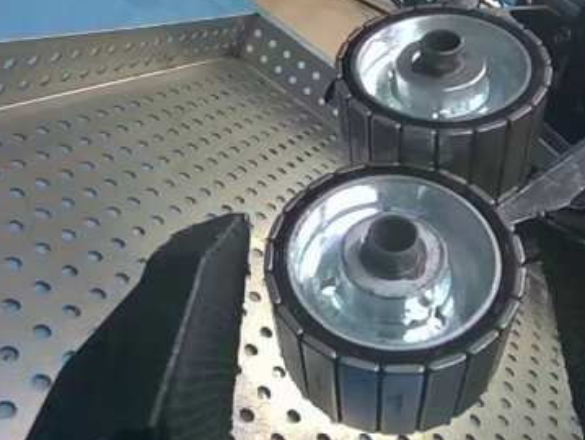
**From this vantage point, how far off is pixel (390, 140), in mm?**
Roughly 110 mm.

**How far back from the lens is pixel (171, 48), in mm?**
That's 408 mm.

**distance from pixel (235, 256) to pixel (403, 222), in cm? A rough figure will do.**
Looks like 3 cm.

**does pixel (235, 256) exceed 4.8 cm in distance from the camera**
Yes.

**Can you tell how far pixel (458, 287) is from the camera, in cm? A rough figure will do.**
Its depth is about 9 cm.

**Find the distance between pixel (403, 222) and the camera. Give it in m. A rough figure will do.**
About 0.10 m.

